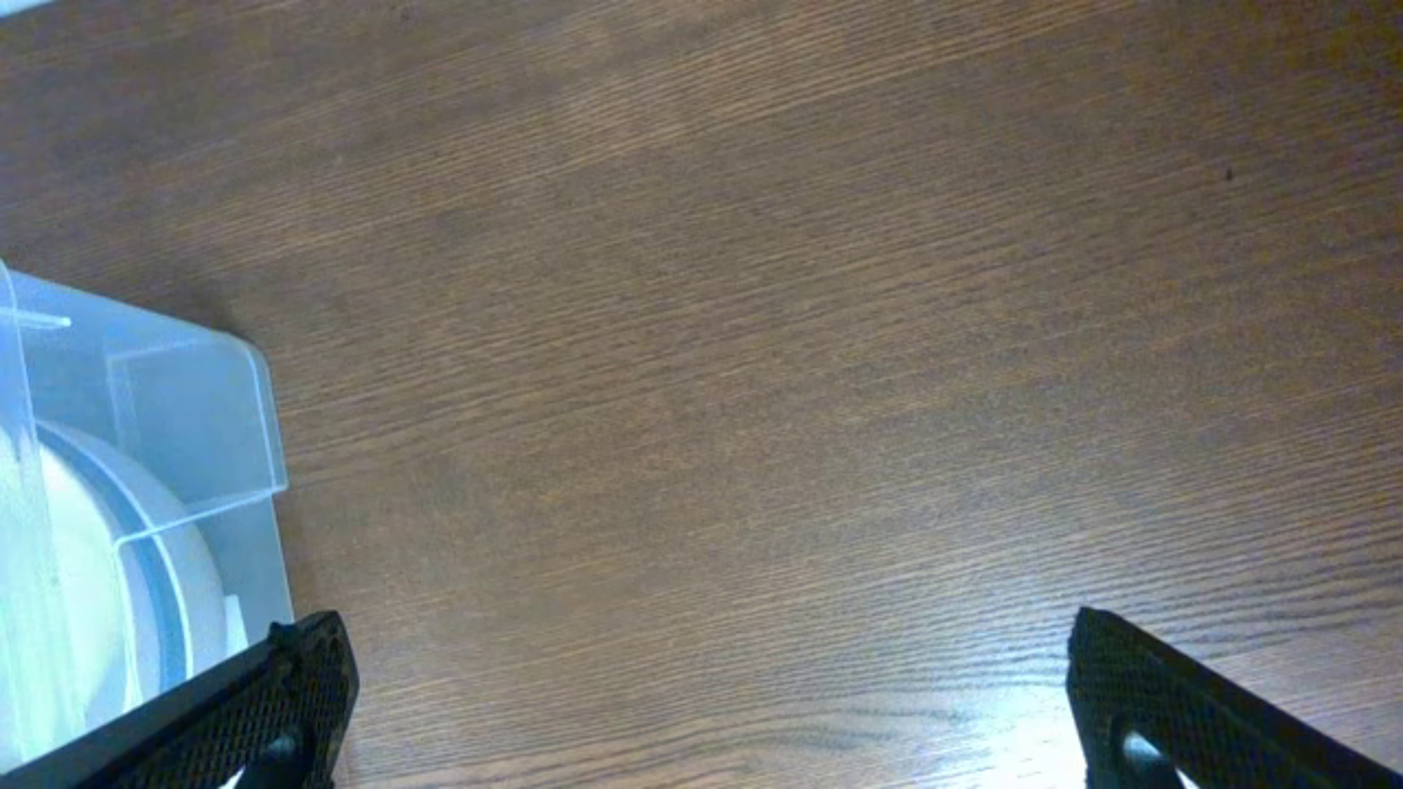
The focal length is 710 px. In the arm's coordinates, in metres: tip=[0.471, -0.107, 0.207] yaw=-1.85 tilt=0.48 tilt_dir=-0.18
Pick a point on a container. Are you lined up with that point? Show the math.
Container: pixel (143, 472)
Going straight down, the gripper lands at: (721, 496)
Gap right in the picture: about -0.245 m
Gap up in the picture: about 0.009 m
Picture right, in the arm's axes = (cos(yaw), sin(yaw)) = (cos(-1.85), sin(-1.85)) = (-0.276, -0.961)
Picture up, in the arm's axes = (-sin(yaw), cos(yaw)) = (0.961, -0.276)
Move = gap right * picture right + gap up * picture up = -0.245 * (-0.276, -0.961) + 0.009 * (0.961, -0.276) = (0.076, 0.233) m
New position = tip + move = (0.471, -0.107) + (0.076, 0.233) = (0.547, 0.126) m
Length of the move = sqrt(0.076^2 + 0.233^2) = 0.245 m
Lined up (within 0.02 m)? 0.245 >= 0.02, so no
